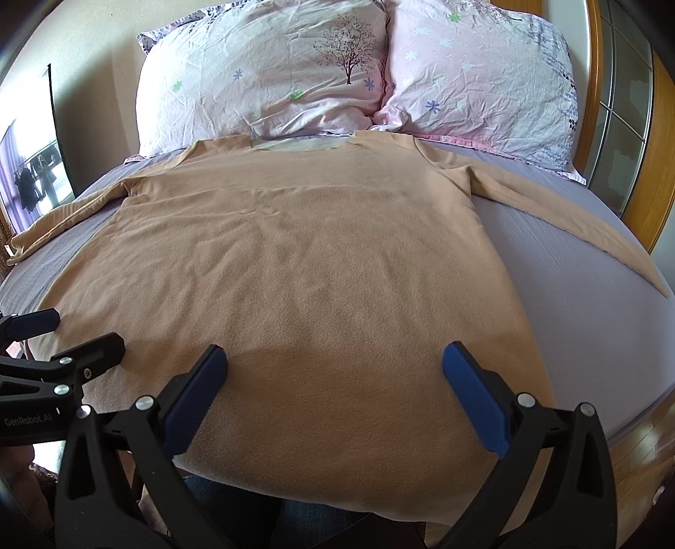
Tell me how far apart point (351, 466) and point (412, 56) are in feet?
1.786

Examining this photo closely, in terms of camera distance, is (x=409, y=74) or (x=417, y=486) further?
(x=409, y=74)

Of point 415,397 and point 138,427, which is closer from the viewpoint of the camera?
point 138,427

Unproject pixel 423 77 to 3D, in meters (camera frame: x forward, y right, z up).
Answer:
(0.345, 0.155, 0.347)

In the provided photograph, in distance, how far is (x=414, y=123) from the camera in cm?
41.5

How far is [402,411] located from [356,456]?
25mm

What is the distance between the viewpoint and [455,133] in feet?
1.357

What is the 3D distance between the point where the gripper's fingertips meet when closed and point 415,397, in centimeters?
5.0

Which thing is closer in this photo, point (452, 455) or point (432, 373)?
point (452, 455)

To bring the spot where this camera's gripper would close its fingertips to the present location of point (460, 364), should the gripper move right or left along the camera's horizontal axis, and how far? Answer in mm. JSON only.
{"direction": "right", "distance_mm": 47}

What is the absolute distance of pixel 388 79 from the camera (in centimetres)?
40.0

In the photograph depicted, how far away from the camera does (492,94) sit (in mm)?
324

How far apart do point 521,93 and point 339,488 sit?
1.930ft

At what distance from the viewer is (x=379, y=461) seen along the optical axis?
74 mm

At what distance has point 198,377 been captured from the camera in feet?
0.255

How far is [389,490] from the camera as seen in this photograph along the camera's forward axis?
67 mm

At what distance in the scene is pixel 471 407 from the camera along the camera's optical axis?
0.248 feet

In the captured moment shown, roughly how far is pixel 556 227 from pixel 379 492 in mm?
337

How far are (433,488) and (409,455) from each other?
1.8 centimetres

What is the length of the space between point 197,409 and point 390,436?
0.069 metres

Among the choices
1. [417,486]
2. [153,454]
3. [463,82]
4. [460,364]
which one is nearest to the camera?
[153,454]

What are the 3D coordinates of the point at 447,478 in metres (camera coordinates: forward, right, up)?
(0.068, 0.041, -0.075)

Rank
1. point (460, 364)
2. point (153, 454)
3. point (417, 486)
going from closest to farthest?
point (153, 454) → point (417, 486) → point (460, 364)

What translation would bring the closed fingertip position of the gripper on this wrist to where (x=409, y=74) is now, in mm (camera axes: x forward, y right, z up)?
(224, 131, 395)

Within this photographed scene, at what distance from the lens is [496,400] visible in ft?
0.204

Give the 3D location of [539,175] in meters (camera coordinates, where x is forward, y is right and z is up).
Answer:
(0.365, 0.396, 0.192)

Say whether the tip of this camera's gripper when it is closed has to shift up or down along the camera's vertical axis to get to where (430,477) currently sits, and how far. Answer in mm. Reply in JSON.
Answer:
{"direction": "down", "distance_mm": 37}
